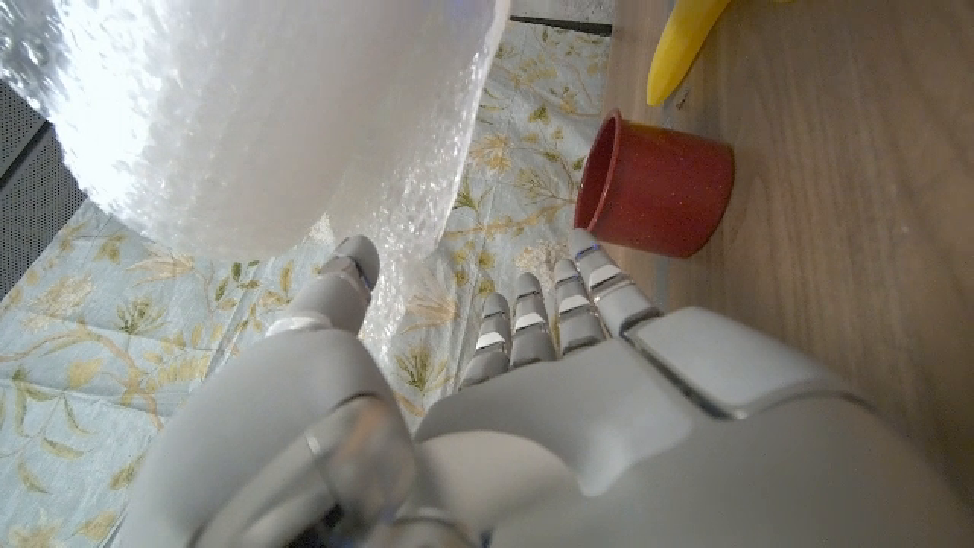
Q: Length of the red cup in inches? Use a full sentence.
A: The overall length of the red cup works out to 4.1 inches.
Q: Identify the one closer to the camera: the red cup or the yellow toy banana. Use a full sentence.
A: Comparing how far the red cup and the yellow toy banana are from the camera, the nearer is the red cup.
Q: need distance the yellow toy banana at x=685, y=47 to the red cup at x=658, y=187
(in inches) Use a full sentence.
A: The real-world distance between the yellow toy banana and the red cup is approximately 6.7 inches.
